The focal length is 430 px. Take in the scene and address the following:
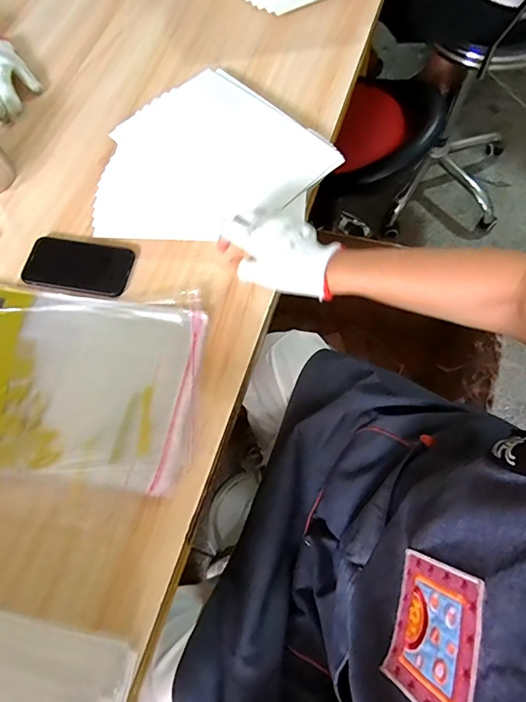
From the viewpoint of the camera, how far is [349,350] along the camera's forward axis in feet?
4.568

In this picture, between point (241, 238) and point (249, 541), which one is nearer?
point (241, 238)

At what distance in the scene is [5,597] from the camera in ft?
1.440

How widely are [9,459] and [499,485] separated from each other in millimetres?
513

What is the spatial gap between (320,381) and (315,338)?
0.090m

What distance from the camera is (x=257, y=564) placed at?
0.521 meters

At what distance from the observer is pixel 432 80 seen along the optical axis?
131.7 centimetres

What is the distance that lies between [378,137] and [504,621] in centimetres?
108.4

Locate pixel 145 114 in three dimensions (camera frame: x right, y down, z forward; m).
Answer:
(-0.184, -0.371, 0.667)

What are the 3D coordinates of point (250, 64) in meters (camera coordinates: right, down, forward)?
(-0.021, -0.480, 0.714)

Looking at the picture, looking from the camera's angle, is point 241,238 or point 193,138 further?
point 193,138

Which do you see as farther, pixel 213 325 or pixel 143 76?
pixel 143 76

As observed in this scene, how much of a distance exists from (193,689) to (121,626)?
0.144 metres

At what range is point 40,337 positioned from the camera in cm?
56.0

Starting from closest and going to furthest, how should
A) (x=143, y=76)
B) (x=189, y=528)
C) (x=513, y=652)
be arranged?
(x=513, y=652) < (x=189, y=528) < (x=143, y=76)

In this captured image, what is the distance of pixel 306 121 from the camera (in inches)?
26.65

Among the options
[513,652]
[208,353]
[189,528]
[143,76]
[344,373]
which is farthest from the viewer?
[143,76]

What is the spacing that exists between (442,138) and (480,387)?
97.8cm

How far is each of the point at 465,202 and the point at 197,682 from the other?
1634mm

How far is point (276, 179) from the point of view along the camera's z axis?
1.952 feet

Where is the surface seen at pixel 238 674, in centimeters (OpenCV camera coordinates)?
(-2.7, 36.2, 47.6)

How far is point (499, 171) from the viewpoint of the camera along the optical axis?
1.587 meters

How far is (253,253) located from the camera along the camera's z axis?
48.4 centimetres
